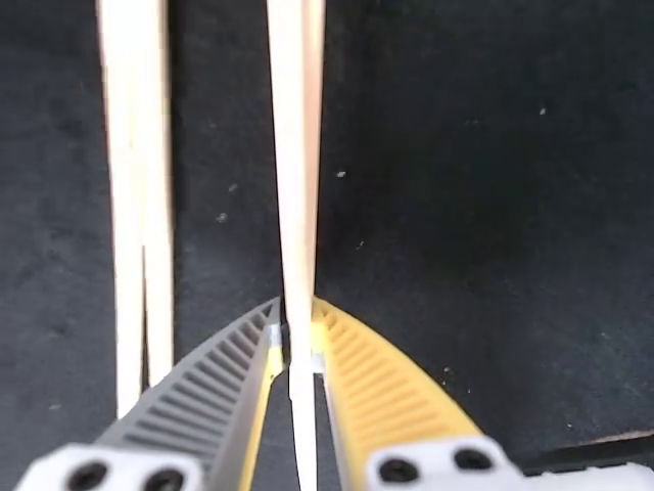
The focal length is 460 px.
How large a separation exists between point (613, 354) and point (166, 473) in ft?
0.457

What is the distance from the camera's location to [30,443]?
17.5cm

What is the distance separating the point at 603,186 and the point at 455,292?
0.151ft

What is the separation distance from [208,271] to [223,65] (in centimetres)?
5.6

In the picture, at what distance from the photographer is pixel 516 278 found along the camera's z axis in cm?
13.1

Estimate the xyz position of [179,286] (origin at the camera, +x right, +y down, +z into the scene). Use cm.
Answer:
(-4.3, 1.2, 13.6)

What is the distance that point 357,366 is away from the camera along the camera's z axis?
0.100 m

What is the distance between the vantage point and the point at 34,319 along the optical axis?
141 mm

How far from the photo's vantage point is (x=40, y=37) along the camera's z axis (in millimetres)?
99

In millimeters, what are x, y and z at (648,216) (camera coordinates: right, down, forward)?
(84, -8, 121)

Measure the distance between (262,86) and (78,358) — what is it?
0.107m

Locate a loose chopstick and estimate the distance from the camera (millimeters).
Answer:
(133, 205), 121 millimeters

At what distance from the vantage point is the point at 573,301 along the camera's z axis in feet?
0.445

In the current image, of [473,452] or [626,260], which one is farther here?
[626,260]

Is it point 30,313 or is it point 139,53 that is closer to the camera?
point 139,53

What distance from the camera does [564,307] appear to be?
13.7cm

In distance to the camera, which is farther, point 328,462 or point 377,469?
point 328,462

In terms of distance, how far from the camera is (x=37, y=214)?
123 mm
